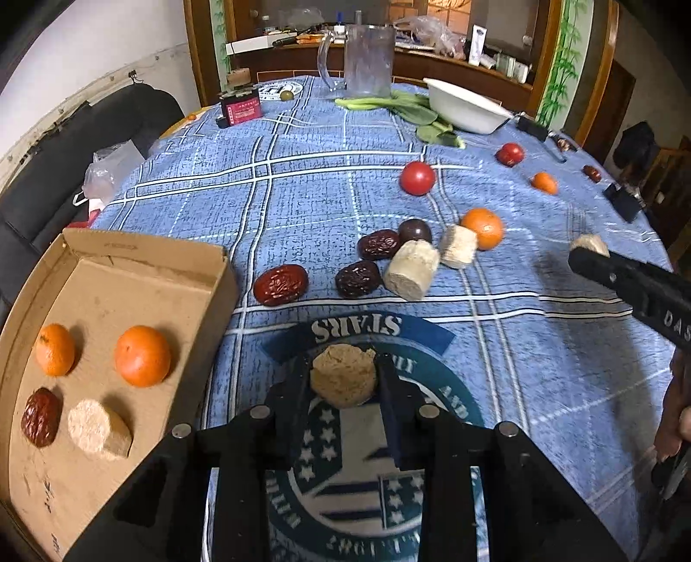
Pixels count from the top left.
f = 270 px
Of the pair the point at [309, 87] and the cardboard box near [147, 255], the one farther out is the point at [309, 87].
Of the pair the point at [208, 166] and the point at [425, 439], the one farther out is the point at [208, 166].
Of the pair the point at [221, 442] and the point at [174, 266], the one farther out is the point at [174, 266].
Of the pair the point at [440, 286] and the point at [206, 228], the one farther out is the point at [206, 228].
